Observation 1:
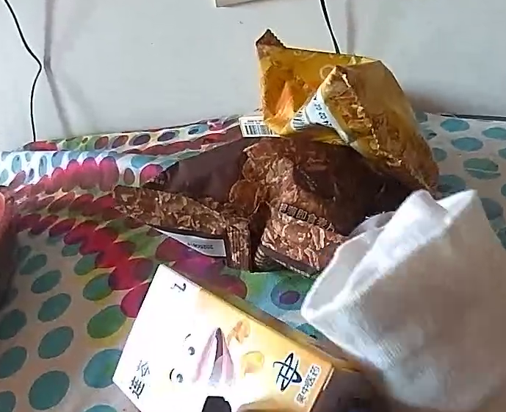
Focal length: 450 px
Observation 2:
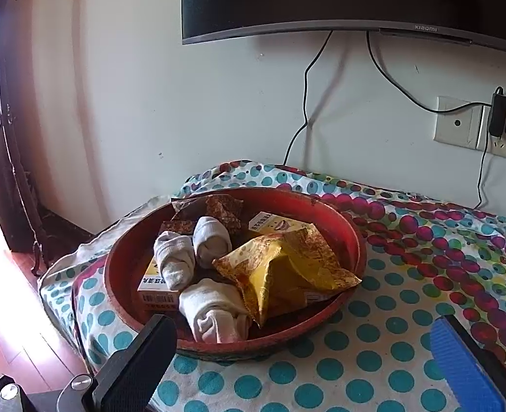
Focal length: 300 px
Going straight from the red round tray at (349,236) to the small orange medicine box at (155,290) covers 248 millimeters.
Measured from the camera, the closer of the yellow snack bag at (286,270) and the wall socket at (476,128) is the yellow snack bag.
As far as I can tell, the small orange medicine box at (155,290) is 304 millimeters from the camera.
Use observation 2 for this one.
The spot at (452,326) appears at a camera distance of 80 millimeters.
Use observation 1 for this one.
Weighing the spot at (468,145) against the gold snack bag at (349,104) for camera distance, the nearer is the gold snack bag at (349,104).
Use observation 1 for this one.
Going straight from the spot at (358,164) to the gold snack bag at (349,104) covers 37 millimeters.
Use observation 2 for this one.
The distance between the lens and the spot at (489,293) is 277 millimeters.
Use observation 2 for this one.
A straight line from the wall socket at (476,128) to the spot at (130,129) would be 974 millimeters long.
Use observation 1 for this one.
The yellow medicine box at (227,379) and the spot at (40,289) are 202 millimeters apart.
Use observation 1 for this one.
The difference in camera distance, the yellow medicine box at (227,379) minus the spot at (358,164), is -92 millimeters.
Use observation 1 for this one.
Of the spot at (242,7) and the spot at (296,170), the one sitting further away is the spot at (242,7).
